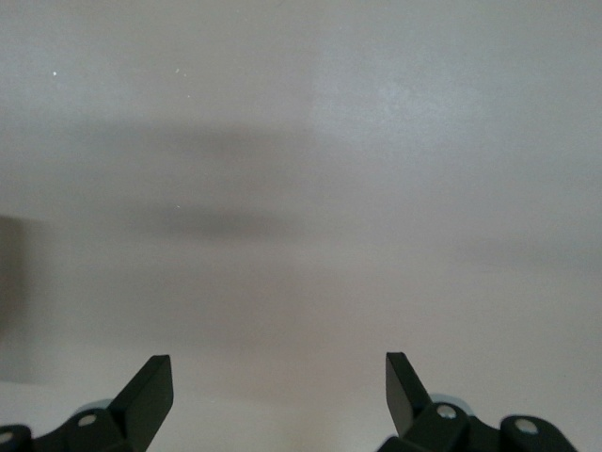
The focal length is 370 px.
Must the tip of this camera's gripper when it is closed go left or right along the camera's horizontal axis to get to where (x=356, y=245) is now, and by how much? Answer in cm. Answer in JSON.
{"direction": "right", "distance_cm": 7.6}

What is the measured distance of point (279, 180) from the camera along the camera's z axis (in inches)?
17.00

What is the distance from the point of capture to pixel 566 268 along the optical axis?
1.491 feet

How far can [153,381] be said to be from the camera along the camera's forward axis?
13.1 centimetres

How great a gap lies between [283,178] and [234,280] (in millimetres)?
146

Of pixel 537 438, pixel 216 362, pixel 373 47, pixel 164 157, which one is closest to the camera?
pixel 537 438

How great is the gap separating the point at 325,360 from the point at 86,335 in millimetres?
331

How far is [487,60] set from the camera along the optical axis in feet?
1.282

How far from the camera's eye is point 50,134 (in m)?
0.423

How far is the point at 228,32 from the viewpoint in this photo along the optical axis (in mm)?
389

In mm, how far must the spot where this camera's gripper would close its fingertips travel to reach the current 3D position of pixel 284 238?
292

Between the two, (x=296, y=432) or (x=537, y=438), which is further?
(x=296, y=432)

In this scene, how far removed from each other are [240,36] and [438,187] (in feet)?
0.922

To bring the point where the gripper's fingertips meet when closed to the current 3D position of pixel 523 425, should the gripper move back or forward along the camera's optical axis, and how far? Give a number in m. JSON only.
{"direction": "back", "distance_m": 0.069}

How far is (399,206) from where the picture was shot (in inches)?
17.21

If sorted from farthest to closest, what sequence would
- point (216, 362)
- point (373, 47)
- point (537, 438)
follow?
1. point (216, 362)
2. point (373, 47)
3. point (537, 438)

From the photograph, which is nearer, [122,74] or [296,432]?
[122,74]

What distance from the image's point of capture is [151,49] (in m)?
0.395

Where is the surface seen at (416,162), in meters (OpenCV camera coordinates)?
(0.131, -0.076, 0.423)

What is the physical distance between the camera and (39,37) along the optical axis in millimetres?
394

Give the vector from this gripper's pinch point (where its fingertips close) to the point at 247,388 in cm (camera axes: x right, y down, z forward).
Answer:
(-6.8, 16.8, 34.9)

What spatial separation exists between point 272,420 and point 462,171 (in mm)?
429

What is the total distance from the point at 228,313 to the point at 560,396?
0.477 meters

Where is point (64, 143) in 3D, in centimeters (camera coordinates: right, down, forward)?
(-28.2, -9.9, 42.6)

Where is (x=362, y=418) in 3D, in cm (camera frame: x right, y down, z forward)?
(8.6, 27.6, 52.4)

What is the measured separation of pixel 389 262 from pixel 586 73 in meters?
0.297
